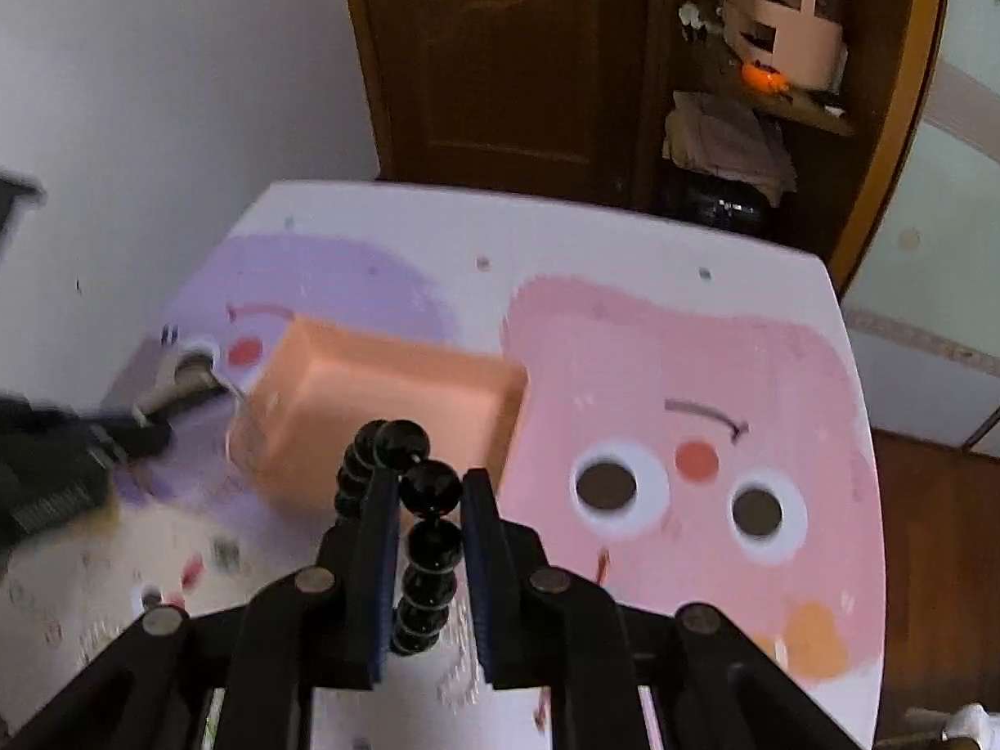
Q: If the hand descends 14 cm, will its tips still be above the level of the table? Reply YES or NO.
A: YES
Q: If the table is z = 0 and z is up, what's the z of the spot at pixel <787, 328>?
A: 0.0 cm
